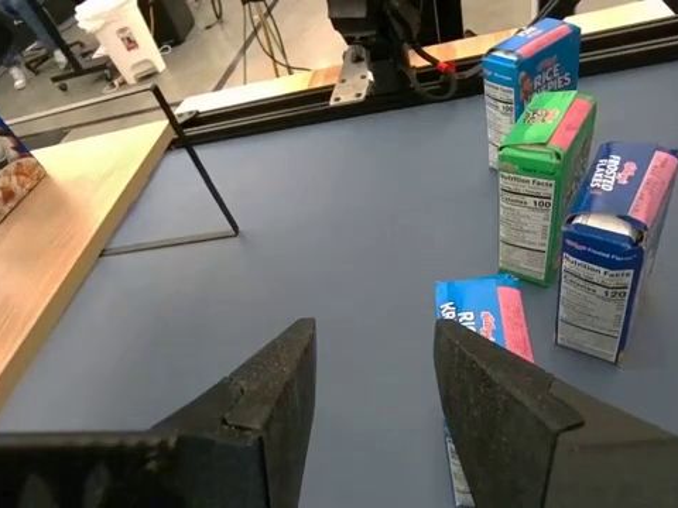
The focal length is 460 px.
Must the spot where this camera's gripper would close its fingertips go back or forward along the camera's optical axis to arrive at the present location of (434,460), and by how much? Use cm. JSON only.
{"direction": "forward", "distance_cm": 17.7}

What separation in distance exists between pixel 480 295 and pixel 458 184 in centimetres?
27.3

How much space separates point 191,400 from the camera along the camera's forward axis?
37.0 cm

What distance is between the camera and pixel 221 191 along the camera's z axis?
0.580 meters

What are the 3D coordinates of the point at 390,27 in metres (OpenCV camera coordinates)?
(0.060, -0.267, 0.539)

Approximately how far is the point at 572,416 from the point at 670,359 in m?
0.295

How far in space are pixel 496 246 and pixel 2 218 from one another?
0.409 m

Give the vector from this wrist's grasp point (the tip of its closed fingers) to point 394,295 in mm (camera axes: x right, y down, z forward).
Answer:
(38, 15, 279)

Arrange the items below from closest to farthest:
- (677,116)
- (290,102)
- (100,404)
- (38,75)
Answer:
(100,404)
(677,116)
(290,102)
(38,75)

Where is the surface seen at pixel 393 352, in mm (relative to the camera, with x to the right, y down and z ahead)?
(41, 75, 349)

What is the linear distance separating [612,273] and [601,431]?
0.209m

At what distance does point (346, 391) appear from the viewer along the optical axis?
13.24 inches

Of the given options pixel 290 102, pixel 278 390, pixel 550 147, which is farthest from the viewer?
pixel 290 102

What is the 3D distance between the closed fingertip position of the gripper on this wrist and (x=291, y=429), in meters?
0.039

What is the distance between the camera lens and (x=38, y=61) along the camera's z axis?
14.217ft

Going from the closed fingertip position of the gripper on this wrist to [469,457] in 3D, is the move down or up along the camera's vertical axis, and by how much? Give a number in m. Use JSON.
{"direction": "down", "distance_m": 0.018}

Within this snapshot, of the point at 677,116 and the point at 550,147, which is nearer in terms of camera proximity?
the point at 550,147

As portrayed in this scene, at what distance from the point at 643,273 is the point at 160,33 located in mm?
4492

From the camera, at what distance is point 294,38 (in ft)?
10.563

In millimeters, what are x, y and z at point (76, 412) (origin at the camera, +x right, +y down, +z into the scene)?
(-231, 140, 396)

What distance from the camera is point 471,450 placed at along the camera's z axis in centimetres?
8.4

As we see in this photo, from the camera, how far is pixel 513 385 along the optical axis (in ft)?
0.232

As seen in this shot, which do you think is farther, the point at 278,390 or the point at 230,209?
the point at 230,209

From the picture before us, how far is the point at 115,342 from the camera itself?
0.444m

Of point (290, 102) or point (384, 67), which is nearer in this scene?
point (384, 67)

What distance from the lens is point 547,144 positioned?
0.911ft

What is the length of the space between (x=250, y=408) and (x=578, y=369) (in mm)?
299
